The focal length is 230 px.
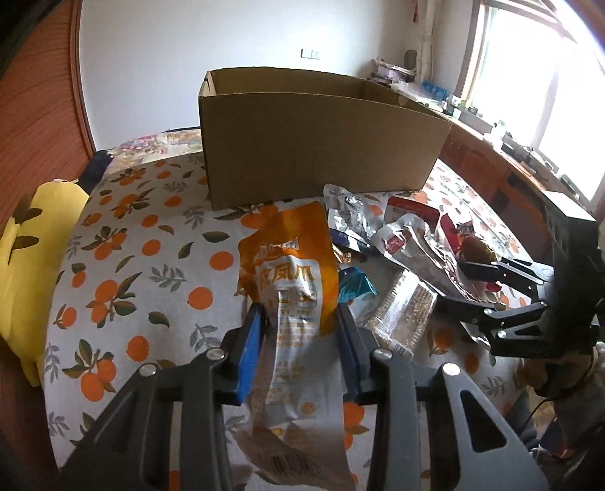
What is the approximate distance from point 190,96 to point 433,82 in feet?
6.79

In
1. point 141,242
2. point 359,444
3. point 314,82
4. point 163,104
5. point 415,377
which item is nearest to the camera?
point 415,377

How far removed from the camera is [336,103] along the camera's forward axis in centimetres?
17.8

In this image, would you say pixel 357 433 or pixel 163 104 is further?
pixel 163 104

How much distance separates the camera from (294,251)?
0.431 feet

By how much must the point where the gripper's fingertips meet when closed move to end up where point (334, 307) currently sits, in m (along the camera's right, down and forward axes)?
(0.017, -0.005, -0.013)

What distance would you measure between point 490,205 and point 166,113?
2.42m

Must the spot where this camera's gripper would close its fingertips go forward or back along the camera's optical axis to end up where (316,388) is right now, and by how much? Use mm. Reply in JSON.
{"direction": "back", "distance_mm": 38}

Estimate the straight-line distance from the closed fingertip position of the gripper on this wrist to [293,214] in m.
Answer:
0.06

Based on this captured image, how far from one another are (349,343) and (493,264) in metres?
0.21

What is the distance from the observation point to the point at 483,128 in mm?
1150

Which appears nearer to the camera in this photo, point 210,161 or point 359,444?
point 359,444

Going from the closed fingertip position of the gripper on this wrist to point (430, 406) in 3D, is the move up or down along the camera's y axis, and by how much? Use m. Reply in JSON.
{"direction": "down", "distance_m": 0.020}

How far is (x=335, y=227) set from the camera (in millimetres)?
208

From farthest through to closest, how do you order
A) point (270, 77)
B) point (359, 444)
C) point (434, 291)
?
point (270, 77)
point (434, 291)
point (359, 444)

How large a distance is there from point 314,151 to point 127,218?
223 millimetres

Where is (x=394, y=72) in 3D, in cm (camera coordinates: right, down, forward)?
(82.1, -155.6, 147.2)

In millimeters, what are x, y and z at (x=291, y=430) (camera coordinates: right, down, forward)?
(-4, 78, 78)

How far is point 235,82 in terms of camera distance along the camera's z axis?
307 mm

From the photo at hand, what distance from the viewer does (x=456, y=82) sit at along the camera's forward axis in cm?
120.0

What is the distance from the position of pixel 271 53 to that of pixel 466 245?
197.3 centimetres

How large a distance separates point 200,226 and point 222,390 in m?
0.19

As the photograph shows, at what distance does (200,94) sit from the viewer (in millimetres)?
148

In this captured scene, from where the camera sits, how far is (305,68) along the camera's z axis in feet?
5.01

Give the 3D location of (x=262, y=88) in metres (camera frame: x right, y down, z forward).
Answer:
(-0.067, -0.282, 0.332)

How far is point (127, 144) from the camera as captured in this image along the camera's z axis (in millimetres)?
816

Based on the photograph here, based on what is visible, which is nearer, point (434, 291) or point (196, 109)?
point (434, 291)
